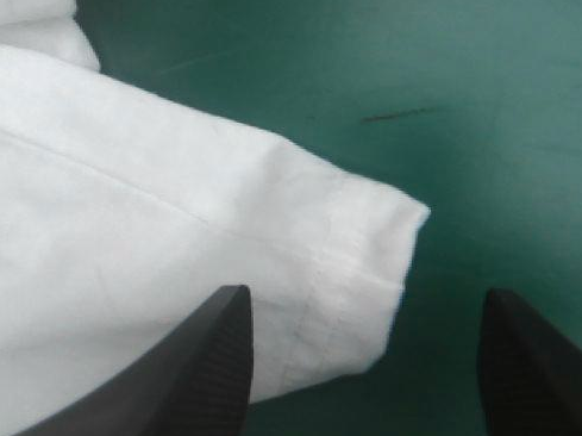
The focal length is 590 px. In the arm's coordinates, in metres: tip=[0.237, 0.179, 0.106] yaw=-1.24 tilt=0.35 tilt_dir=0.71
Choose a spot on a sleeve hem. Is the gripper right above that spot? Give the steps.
Sleeve hem: pixel (361, 262)
Going straight down, the gripper lands at: (372, 312)
Error right in the picture ~ -0.002 m
Error up in the picture ~ 0.011 m
Picture right, in the arm's axes = (cos(yaw), sin(yaw)) = (cos(-1.24), sin(-1.24)) = (0.325, -0.946)
Picture up, in the arm's axes = (-sin(yaw), cos(yaw)) = (0.946, 0.325)
Move = error right * picture right + error up * picture up = -0.002 * (0.325, -0.946) + 0.011 * (0.946, 0.325) = (0.010, 0.005) m
Goal = tip + move = (0.237, 0.179) + (0.010, 0.005) = (0.247, 0.184) m
Length of the move = sqrt(0.010**2 + 0.005**2) = 0.011 m
Lined up (within 0.02 m)? 0.011 < 0.02, so yes
